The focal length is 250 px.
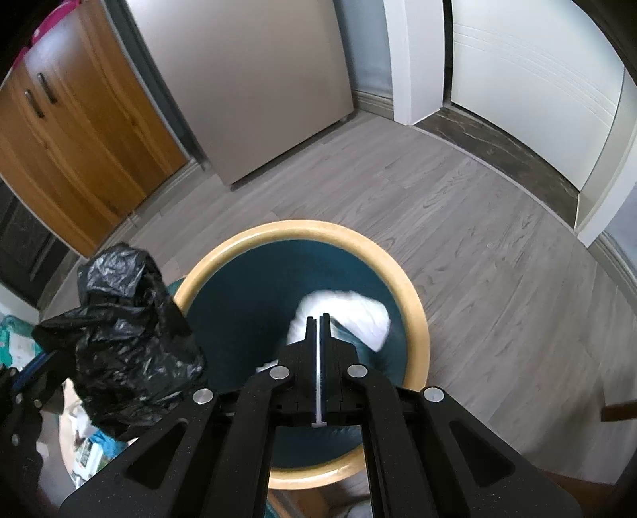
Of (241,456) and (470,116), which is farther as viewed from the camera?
(470,116)

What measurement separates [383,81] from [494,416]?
3.319 feet

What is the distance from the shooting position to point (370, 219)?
574mm

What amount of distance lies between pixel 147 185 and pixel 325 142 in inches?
26.25

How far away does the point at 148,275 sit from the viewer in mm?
117

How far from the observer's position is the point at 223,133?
573 millimetres

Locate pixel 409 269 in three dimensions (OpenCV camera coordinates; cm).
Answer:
(18.9, 1.2, 49.1)

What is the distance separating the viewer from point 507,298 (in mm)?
407

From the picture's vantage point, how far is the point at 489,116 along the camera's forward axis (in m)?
0.688

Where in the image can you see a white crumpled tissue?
(350, 315)

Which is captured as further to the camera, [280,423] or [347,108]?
[347,108]

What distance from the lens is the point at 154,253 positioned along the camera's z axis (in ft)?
2.242

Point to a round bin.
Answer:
(412, 303)

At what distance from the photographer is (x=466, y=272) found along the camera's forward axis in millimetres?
458

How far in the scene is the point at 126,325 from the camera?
10.8cm

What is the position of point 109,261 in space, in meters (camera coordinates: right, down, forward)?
(-0.135, -0.001, 0.115)

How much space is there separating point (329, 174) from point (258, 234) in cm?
48.9

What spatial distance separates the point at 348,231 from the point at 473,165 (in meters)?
0.639

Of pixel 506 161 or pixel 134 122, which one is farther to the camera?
pixel 506 161
